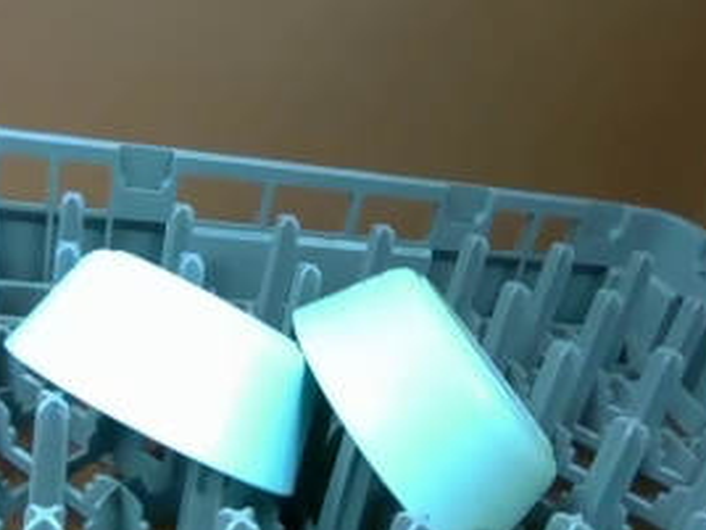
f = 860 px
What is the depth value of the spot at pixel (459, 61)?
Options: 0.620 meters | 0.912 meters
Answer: 0.620 meters
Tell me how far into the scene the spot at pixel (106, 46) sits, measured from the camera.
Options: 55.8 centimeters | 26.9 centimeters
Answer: 55.8 centimeters
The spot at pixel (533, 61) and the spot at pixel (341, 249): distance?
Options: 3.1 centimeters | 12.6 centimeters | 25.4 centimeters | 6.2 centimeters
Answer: 25.4 centimeters
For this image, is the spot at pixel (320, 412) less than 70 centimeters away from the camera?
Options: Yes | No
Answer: Yes
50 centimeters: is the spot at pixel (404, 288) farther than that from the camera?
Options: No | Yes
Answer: No
